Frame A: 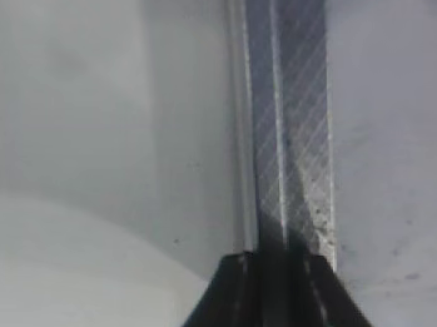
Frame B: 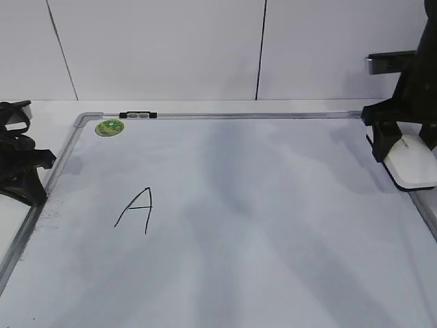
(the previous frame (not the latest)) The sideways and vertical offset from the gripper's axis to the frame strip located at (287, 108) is 0 cm right and 3 cm up.
